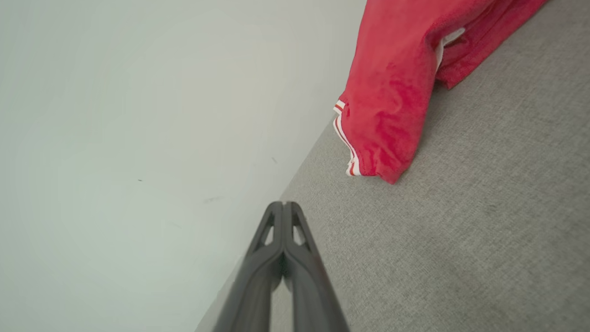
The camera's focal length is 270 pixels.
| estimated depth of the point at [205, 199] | 65 centimetres |
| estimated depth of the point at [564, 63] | 16 centimetres |
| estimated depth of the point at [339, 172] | 32 centimetres |
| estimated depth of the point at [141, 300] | 73 centimetres |
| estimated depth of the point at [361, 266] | 21 centimetres |
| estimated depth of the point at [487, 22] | 20 centimetres |
